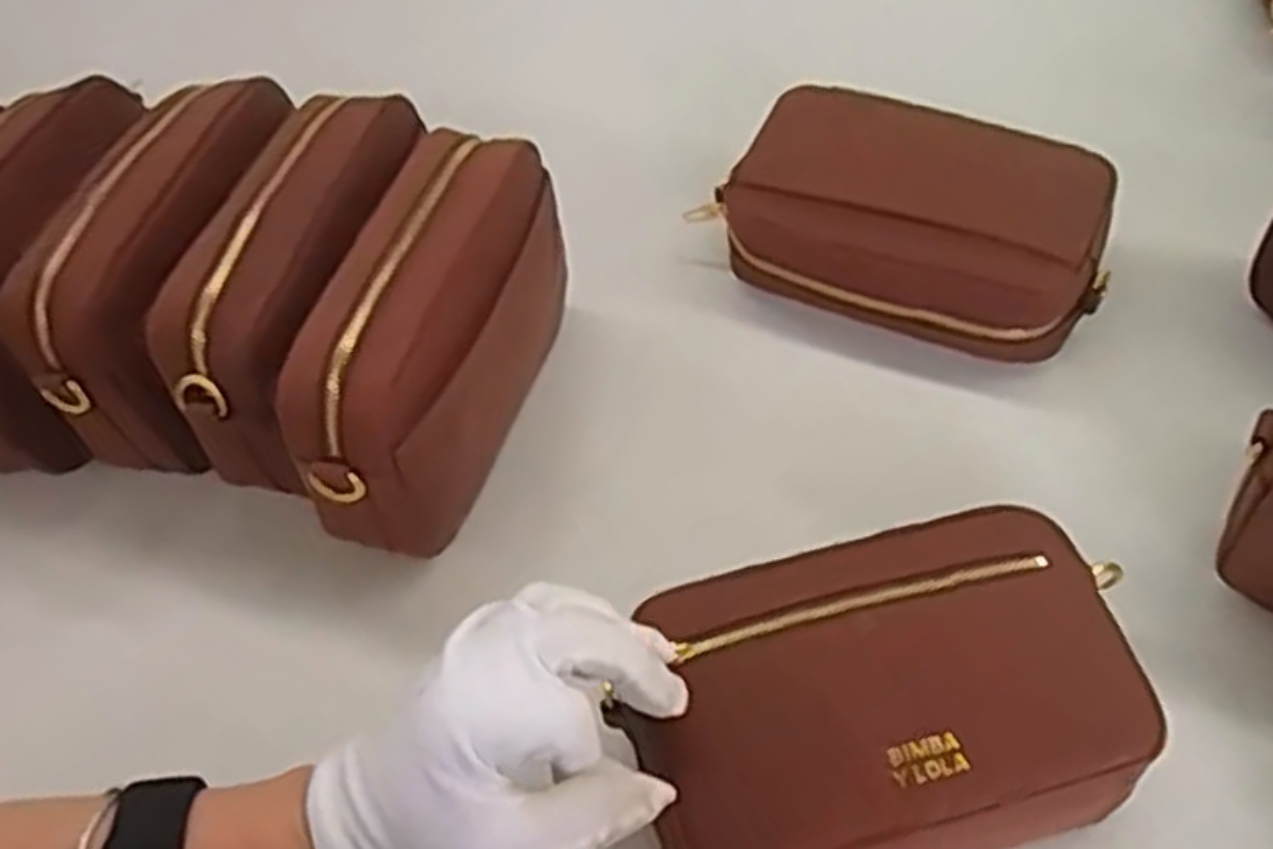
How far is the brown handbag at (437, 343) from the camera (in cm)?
52.2
